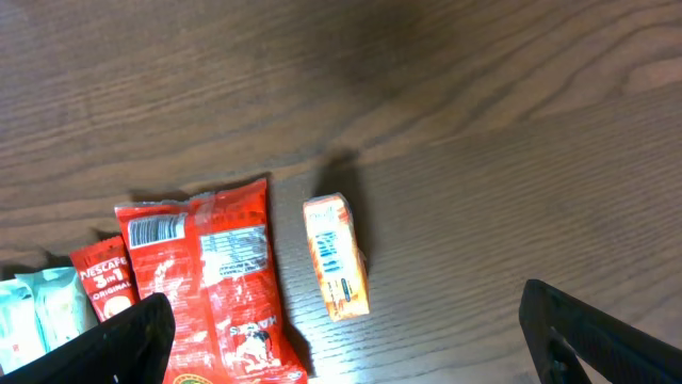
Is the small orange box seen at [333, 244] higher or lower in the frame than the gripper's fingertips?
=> higher
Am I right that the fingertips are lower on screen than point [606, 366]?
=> no
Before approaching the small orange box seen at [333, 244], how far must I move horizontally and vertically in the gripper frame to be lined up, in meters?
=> left: 0.004 meters and down: 0.045 meters
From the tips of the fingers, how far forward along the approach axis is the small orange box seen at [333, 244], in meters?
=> 0.104 meters
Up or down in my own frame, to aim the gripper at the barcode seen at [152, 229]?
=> down
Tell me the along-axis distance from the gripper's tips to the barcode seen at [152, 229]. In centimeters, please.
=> 13.2 centimeters
